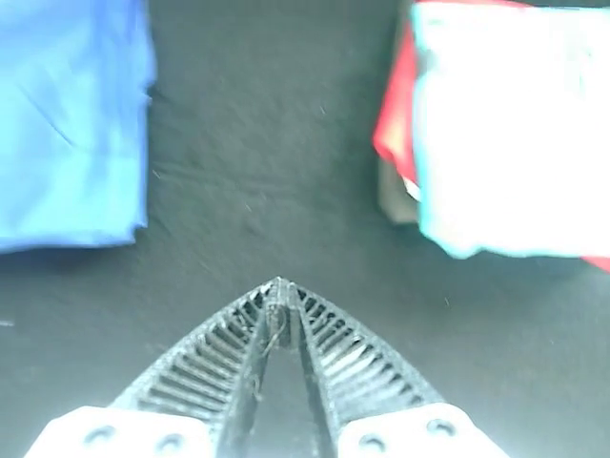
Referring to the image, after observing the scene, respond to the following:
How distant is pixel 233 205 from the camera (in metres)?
0.273

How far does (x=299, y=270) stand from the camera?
10.70 inches

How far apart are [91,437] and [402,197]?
219 millimetres

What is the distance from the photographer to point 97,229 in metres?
0.249

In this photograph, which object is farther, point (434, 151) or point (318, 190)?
point (318, 190)

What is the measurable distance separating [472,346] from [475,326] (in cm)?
1.3

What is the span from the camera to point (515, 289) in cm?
28.6

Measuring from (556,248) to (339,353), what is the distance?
0.549 ft

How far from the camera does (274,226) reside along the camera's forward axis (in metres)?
0.274

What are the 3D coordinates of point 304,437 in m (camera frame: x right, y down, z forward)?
(-0.005, 0.124, 0.258)

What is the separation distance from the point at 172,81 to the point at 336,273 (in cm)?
16.4

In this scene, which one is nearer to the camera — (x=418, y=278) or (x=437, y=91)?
(x=437, y=91)

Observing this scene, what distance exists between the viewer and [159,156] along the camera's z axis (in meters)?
0.272

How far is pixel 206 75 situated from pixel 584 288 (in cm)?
29.0

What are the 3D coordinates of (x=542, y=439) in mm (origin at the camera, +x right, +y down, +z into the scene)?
(145, 133, 273)

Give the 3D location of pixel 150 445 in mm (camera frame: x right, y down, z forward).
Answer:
(-26, 35, 70)

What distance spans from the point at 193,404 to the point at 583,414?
0.949 feet

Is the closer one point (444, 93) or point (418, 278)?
point (444, 93)

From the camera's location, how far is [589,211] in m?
0.219

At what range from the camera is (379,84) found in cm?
29.7

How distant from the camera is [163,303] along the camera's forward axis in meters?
0.260
